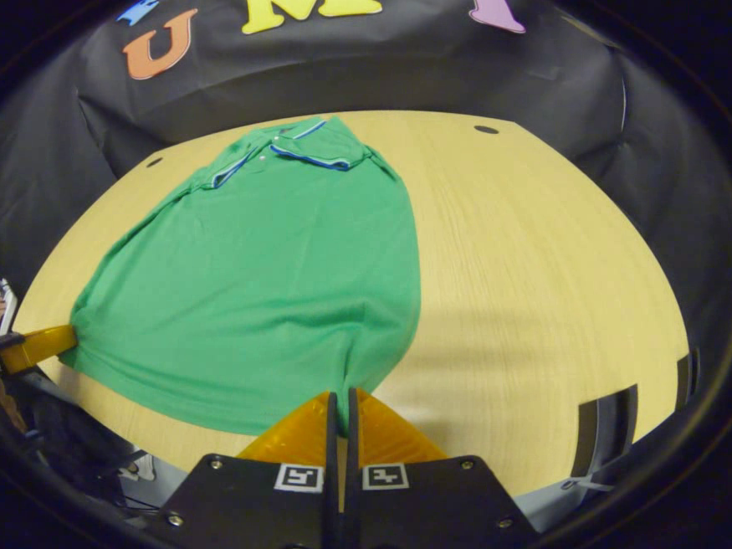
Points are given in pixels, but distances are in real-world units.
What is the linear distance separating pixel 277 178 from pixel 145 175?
46.9 centimetres

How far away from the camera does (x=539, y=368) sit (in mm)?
147

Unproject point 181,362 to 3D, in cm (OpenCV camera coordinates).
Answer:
(-13.9, 7.6, 16.0)

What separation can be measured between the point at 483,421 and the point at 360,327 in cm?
10.8

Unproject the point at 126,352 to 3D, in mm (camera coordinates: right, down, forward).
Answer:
(-212, 79, 159)

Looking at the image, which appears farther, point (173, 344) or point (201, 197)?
point (201, 197)

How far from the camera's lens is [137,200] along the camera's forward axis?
0.361 meters

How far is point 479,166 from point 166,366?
1.450ft

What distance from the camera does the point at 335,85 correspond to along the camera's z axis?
1.670ft

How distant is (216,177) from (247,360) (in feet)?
1.046

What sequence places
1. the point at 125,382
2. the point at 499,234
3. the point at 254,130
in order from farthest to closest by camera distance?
the point at 254,130, the point at 499,234, the point at 125,382

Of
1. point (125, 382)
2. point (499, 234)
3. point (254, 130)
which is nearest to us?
point (125, 382)

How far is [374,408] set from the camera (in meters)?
0.114

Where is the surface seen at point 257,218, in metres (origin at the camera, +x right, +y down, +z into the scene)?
(-0.117, -0.071, 0.271)

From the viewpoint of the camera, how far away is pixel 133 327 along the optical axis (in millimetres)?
178

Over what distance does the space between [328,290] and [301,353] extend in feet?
0.190

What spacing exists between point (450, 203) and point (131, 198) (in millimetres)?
585

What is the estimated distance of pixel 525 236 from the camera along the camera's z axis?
23.2 cm

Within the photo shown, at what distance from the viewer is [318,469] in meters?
0.062

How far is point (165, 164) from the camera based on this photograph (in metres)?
0.484

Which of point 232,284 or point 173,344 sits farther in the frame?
point 232,284

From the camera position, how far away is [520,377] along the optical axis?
0.145 m

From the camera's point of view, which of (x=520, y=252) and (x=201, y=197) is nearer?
(x=520, y=252)
